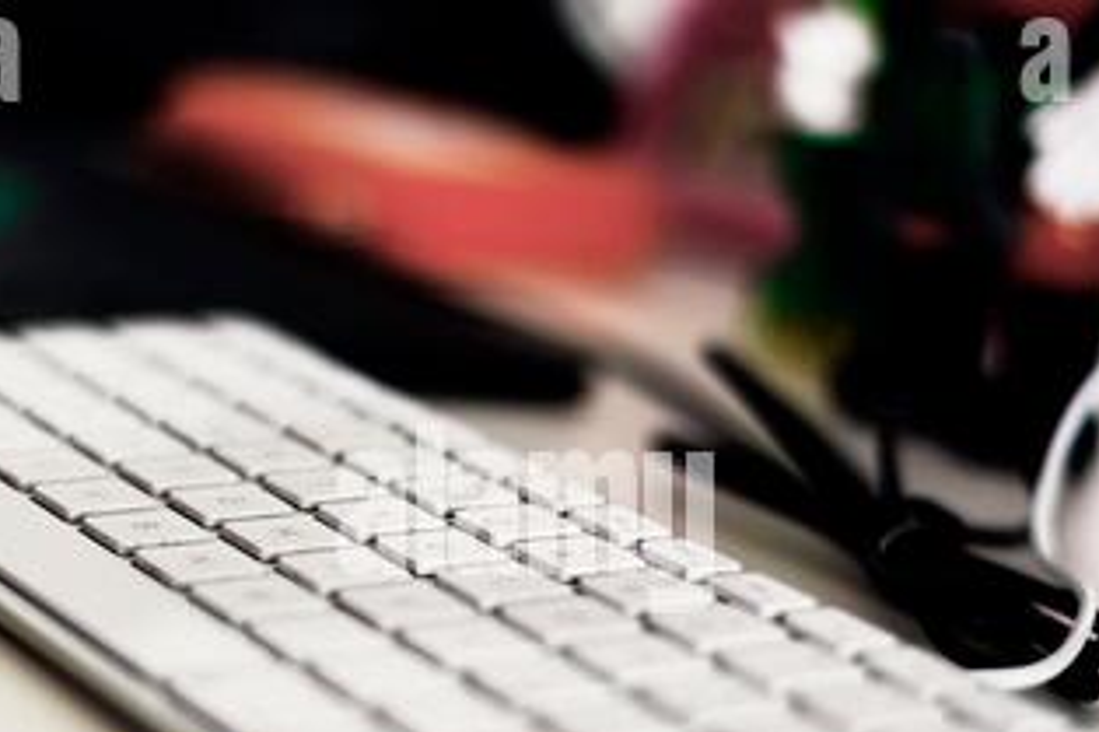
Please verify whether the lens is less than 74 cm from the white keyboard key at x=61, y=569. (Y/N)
Y
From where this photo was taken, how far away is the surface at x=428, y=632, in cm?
52.8 cm
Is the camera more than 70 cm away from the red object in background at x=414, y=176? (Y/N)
Y
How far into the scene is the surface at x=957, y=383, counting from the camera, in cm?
73.8 cm
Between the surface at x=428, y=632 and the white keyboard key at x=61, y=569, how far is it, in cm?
7.2 cm
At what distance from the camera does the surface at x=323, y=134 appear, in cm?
89.9 cm
